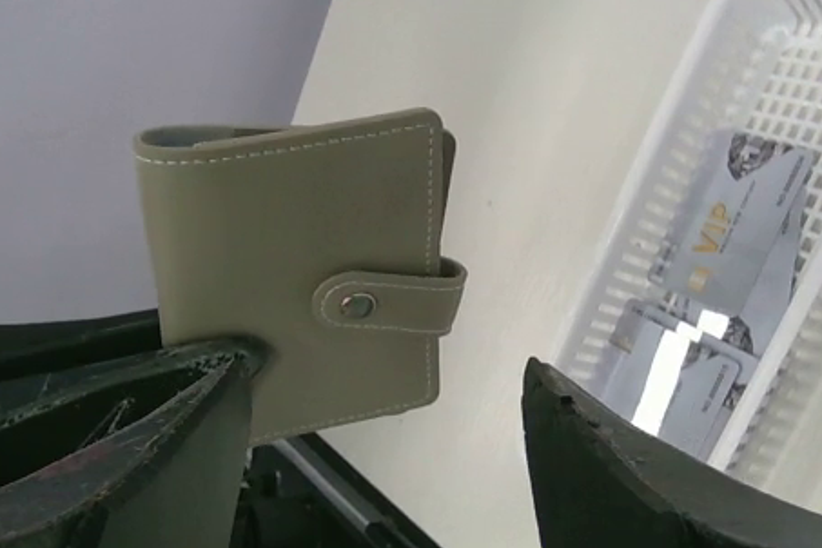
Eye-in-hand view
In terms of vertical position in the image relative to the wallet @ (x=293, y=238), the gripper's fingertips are further down.
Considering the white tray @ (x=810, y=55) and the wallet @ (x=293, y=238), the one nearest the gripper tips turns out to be the wallet.
